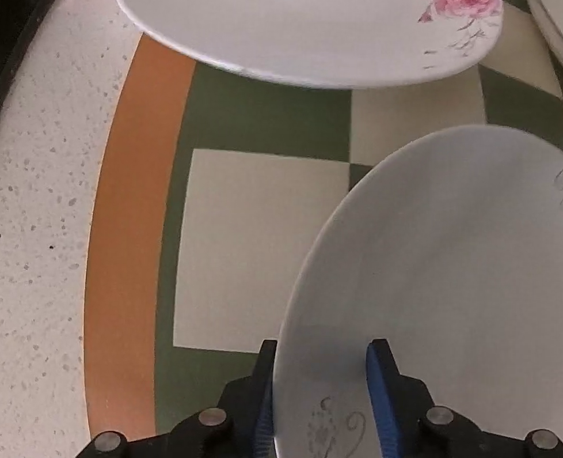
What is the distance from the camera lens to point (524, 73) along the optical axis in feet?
0.591

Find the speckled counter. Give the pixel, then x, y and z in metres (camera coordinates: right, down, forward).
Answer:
(31, 210), at (-0.122, -0.011, 0.141)

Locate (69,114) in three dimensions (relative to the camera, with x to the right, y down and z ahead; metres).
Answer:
(-0.109, -0.059, 0.150)

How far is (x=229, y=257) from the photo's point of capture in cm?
14.5

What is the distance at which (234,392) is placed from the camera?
0.086 metres

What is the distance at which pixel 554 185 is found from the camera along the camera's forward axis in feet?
0.434

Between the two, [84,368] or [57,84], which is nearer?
[84,368]

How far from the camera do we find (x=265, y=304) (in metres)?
0.142

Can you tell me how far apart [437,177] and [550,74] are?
182 mm

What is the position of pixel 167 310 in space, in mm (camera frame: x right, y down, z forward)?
(-48, 33, 139)

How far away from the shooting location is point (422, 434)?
2.60 inches

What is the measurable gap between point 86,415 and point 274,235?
0.121 metres

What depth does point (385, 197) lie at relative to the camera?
0.108 metres

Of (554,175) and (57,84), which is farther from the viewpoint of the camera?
(57,84)

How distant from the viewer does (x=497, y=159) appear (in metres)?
0.120

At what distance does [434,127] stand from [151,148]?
138mm

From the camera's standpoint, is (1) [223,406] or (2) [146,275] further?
(2) [146,275]

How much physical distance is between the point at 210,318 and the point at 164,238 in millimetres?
39
